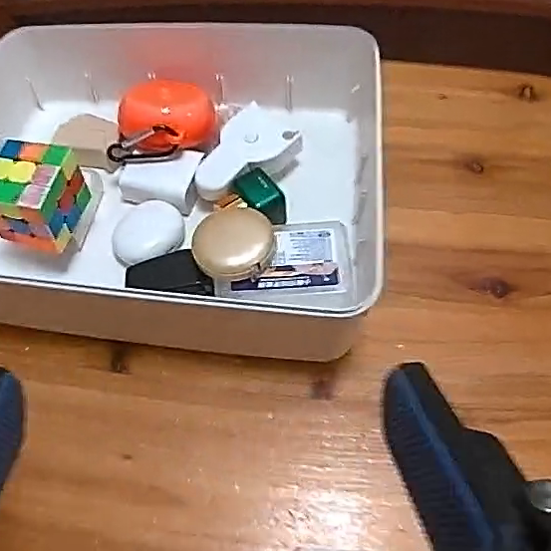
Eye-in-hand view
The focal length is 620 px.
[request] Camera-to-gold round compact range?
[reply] The depth is 38.4 cm.
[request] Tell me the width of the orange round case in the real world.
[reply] Something like 7.8 cm.
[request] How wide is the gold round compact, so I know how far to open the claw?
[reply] The gold round compact: about 5.5 cm.
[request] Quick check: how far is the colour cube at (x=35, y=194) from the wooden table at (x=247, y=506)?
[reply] I'd say 23.4 cm.
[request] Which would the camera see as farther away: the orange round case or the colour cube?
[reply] That would be the orange round case.
